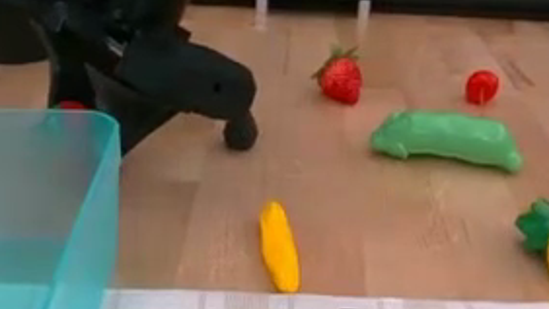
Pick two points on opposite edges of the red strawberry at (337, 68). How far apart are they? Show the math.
True span: about 3.9 cm
Edges: (337, 47), (337, 100)
Apparent span = 100 - 47 = 53 px
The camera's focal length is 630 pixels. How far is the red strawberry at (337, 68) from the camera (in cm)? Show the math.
Distance from the camera = focal length * true span / apparent span = 630 * 3.9 / 53 = 46.4 cm
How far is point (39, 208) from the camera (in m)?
0.319
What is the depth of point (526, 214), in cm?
33.2
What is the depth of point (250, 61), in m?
0.554
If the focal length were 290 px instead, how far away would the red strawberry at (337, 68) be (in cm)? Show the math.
Distance from the camera = focal length * true span / apparent span = 290 * 3.9 / 53 = 21.3 cm
